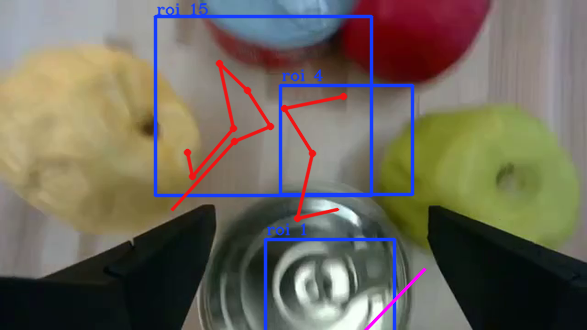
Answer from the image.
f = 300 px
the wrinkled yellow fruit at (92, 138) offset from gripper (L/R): Left by 0.077 m.
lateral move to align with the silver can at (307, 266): Left by 0.006 m.
